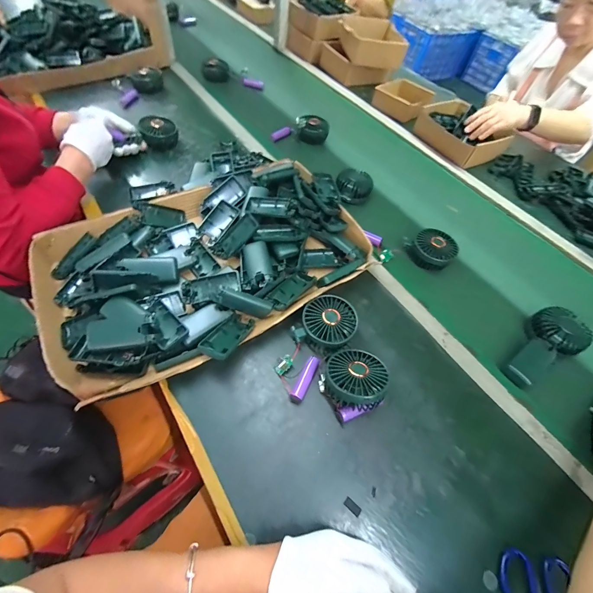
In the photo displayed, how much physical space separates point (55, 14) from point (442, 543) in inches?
58.72

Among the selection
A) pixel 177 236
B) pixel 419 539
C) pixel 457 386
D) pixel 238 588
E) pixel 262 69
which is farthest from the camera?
pixel 262 69

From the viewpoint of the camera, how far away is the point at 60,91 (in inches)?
32.64

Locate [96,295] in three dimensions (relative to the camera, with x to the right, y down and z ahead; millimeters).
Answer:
(-301, -2, 445)

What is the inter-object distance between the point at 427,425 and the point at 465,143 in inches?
29.01

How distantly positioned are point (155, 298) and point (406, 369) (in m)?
0.41

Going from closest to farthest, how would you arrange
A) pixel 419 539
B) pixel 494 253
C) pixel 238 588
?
pixel 238 588, pixel 419 539, pixel 494 253

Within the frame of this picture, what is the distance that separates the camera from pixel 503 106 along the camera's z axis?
76.7 cm

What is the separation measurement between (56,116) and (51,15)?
1.565ft

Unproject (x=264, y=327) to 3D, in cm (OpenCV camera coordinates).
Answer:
(-5.0, 4.8, 46.2)

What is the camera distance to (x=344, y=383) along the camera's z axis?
0.40m

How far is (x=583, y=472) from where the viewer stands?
40.3 centimetres

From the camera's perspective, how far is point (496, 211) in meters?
0.73

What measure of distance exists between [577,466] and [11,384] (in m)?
0.86

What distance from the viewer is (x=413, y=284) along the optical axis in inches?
23.57

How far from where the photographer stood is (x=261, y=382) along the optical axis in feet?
1.46

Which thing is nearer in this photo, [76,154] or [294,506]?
[294,506]

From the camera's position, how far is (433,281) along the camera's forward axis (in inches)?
23.05

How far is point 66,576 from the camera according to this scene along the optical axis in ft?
0.95

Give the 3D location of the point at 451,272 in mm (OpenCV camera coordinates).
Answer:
(299, -47, 570)

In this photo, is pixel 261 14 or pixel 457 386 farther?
pixel 261 14

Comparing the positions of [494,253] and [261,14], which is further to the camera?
[261,14]

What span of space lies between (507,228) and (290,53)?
1.03 meters
